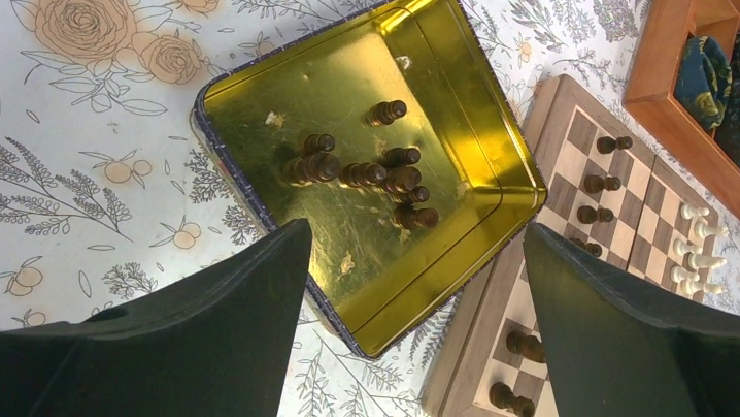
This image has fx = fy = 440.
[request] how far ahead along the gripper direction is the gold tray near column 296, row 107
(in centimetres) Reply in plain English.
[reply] About 12.4 centimeters.
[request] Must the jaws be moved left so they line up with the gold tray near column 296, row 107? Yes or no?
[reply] Yes
